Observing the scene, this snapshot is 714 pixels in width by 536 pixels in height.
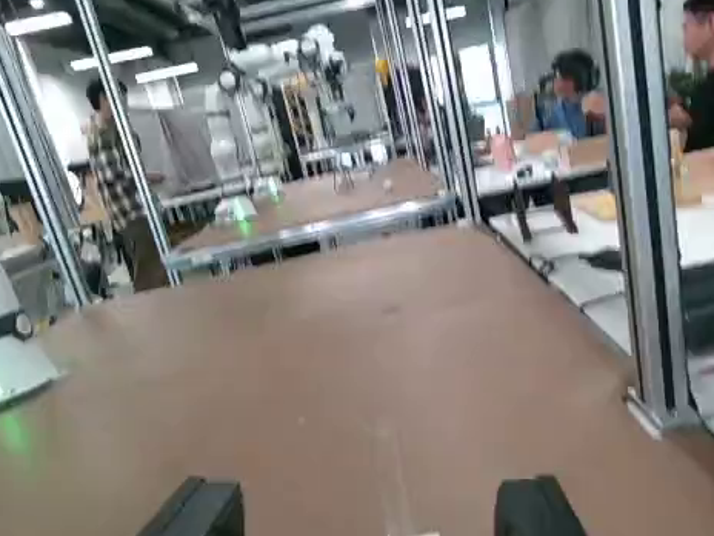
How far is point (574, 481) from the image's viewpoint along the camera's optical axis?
0.50 metres

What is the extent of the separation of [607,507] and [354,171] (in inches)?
156.86

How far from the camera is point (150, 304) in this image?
1656 millimetres

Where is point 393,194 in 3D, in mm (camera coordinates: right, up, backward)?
(169, 332, -2746)

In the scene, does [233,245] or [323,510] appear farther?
[233,245]

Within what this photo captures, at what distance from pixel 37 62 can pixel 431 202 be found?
500.5 centimetres

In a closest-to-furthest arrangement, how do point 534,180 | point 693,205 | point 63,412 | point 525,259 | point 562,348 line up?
point 562,348, point 63,412, point 525,259, point 693,205, point 534,180

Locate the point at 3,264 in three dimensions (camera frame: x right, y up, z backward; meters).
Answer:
(-2.297, 0.019, -4.091)

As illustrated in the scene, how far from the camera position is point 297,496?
592mm

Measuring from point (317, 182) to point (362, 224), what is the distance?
1.90 meters

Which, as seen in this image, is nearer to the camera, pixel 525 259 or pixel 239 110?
pixel 525 259

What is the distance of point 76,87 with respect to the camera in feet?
20.56

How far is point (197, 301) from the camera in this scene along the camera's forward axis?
1.56 m

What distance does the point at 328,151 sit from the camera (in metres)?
6.20

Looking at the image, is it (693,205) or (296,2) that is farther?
(296,2)

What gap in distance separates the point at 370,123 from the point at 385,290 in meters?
5.12

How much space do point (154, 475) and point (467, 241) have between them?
3.308 ft

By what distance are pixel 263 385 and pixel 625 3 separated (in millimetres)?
677

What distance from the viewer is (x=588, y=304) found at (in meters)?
0.91

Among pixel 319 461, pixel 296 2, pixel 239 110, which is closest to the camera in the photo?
pixel 319 461

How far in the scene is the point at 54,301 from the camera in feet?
15.52

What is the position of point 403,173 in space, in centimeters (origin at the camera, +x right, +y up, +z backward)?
(28.2, 55.6, -353.8)

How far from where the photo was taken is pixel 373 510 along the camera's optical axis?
1.763 feet
